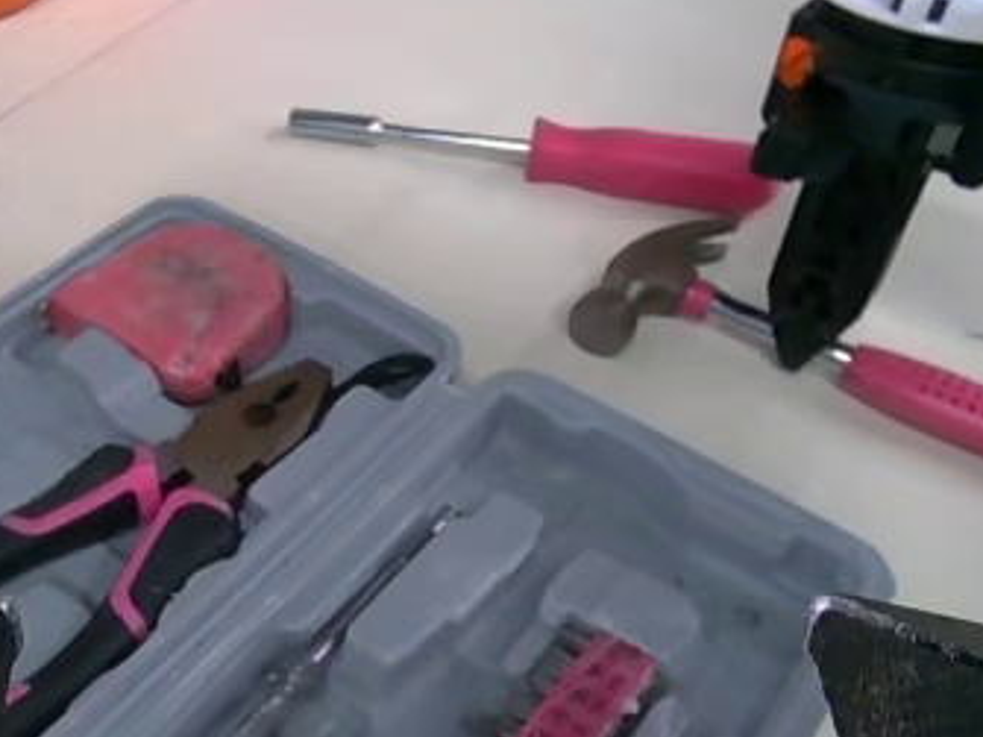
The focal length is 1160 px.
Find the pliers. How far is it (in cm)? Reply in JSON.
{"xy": [148, 503], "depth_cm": 29.8}
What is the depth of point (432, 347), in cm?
33.2
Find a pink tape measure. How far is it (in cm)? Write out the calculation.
Position in the image: (165, 309)
Edges: (103, 256), (274, 354)
Span in pixels = √((274 − 103)² + (354 − 256)²) = 197 px
Physical span ≈ 6.1 cm
Distance = focal length × physical span ÷ span in pixels = 1160 × 6.1 ÷ 197 = 35.9 cm
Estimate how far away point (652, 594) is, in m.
0.279
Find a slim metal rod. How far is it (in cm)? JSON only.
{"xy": [335, 635], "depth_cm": 27.6}
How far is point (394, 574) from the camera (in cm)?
28.7
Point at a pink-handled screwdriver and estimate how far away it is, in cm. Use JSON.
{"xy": [632, 154], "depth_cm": 39.8}
